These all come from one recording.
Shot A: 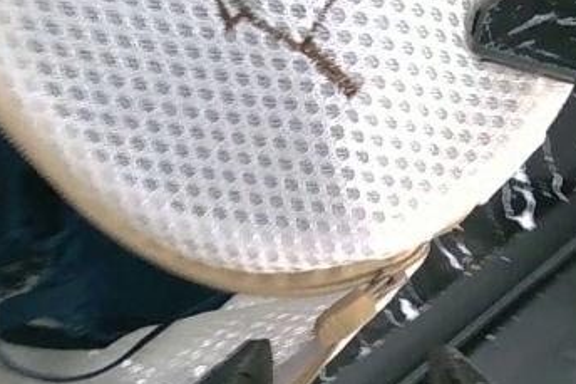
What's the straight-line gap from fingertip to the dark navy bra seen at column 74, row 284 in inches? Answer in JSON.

{"estimate_in": 3.9}

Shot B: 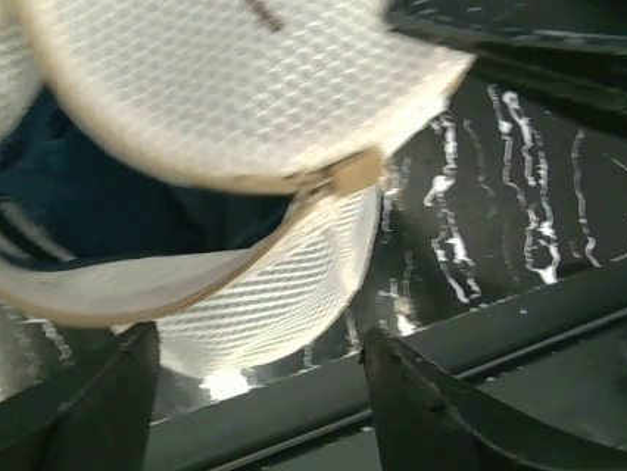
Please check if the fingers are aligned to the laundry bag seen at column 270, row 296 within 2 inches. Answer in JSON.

{"estimate": true}

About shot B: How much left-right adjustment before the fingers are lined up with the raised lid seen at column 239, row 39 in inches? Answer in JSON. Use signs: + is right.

{"right_in": -0.3}

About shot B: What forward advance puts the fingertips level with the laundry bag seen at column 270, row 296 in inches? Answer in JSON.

{"estimate_in": 1.7}

